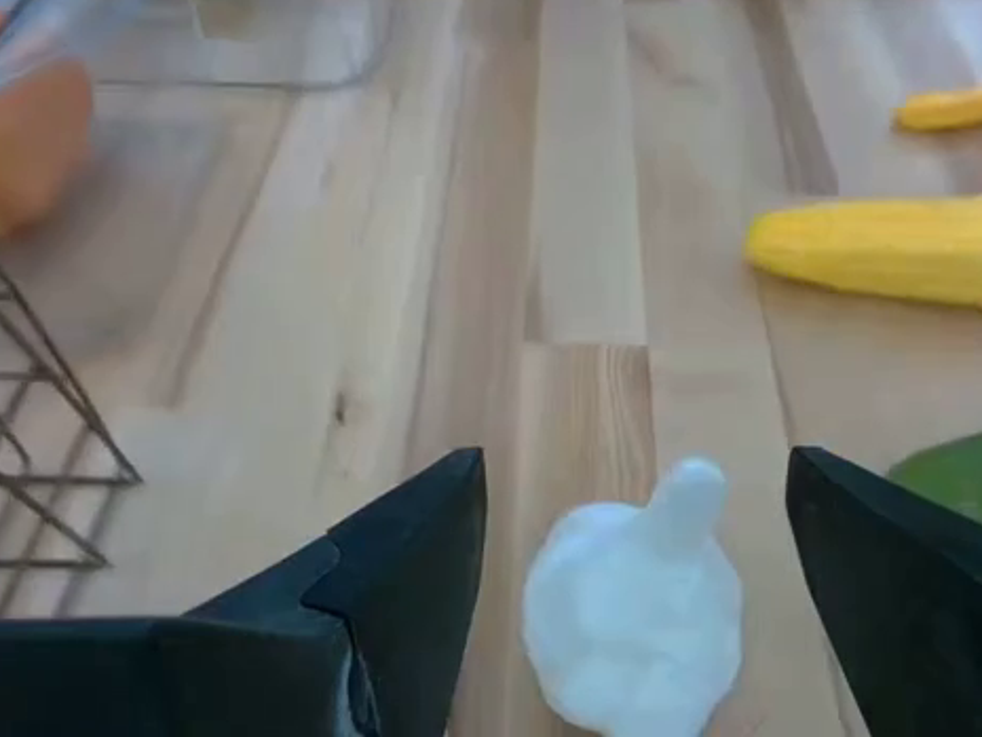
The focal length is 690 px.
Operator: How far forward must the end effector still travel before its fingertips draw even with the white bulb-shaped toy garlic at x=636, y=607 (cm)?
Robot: About 2.8 cm, forward only.
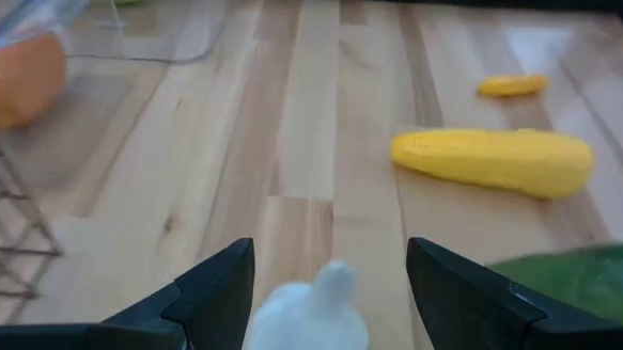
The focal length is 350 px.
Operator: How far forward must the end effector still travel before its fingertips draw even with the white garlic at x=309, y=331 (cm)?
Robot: About 1.5 cm, forward only.
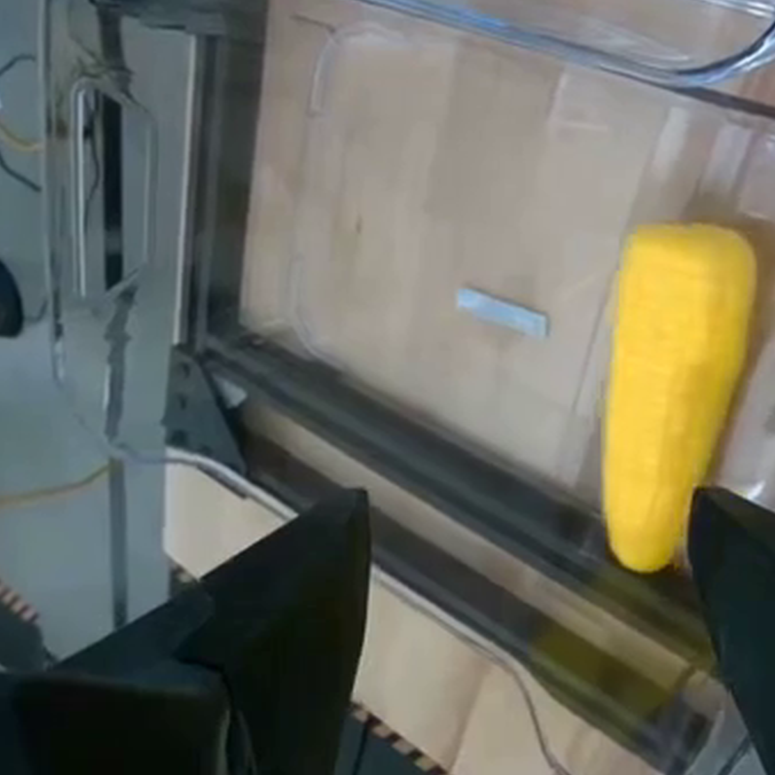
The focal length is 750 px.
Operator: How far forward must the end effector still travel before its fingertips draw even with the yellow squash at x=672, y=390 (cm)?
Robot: About 12.1 cm, forward only.
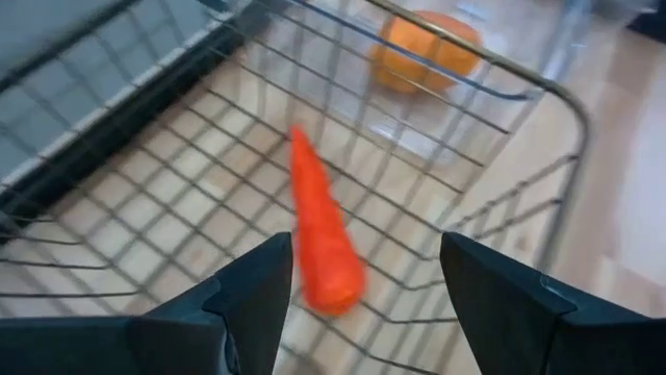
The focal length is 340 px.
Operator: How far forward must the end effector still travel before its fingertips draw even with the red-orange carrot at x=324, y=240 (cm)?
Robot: About 8.8 cm, forward only.
